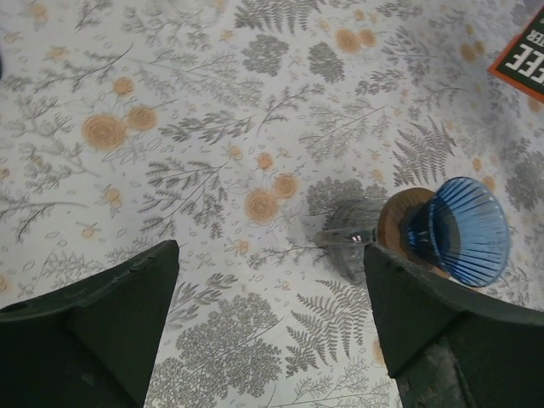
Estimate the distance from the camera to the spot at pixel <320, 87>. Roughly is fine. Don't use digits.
Forty-five centimetres.
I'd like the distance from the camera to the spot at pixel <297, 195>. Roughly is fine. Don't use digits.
Forty-one centimetres.
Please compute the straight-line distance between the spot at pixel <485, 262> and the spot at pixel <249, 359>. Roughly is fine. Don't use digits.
Twenty-five centimetres.
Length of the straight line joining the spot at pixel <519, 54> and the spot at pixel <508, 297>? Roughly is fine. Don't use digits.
Thirty-five centimetres.
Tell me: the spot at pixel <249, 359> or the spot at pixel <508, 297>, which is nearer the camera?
The spot at pixel <249, 359>.
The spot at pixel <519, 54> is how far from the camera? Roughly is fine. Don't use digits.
Forty-two centimetres.
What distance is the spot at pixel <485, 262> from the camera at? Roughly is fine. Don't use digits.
Thirty centimetres.
